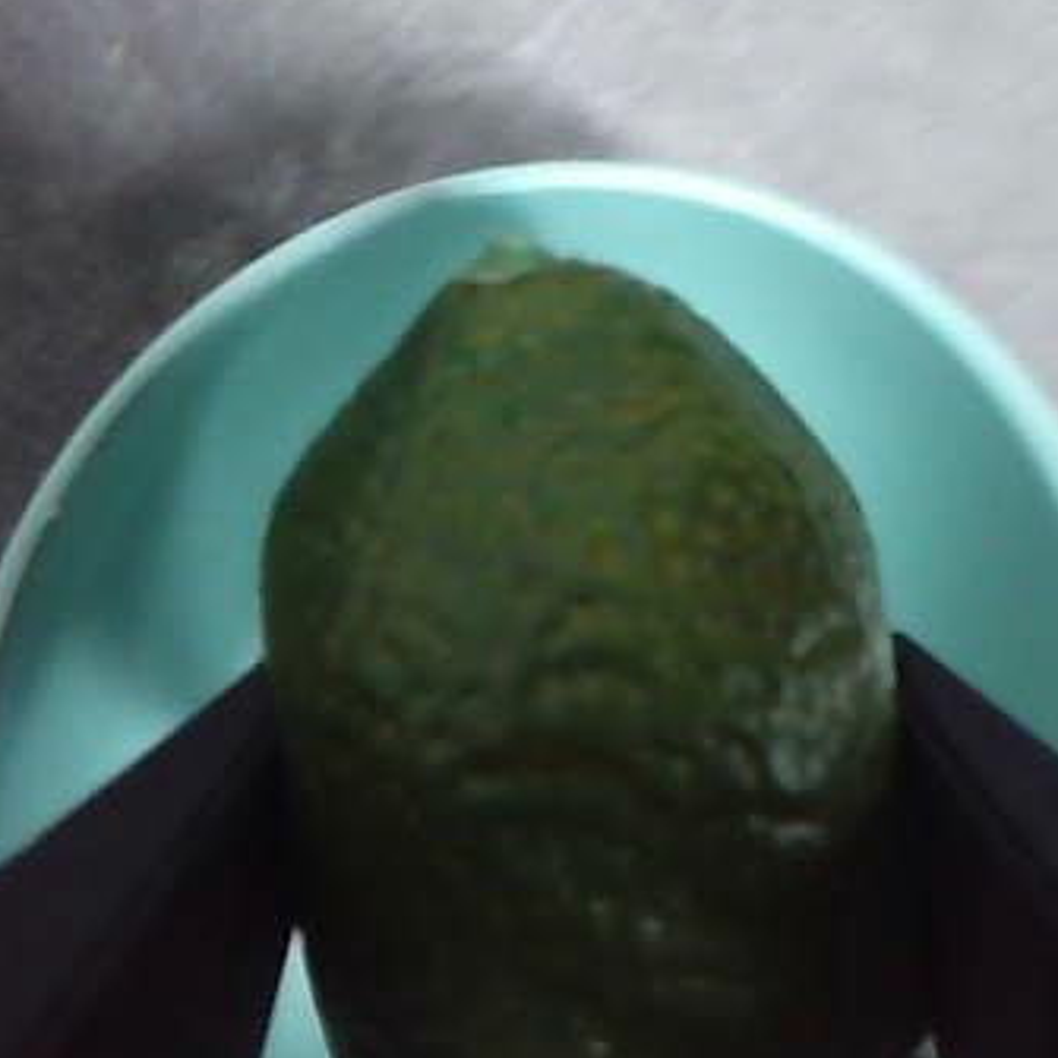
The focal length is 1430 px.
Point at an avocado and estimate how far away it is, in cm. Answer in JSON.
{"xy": [573, 633], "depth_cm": 8.4}
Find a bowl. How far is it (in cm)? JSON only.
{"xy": [118, 617], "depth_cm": 14.9}
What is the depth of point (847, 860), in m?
0.088
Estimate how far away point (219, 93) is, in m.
0.193
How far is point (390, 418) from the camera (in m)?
0.099
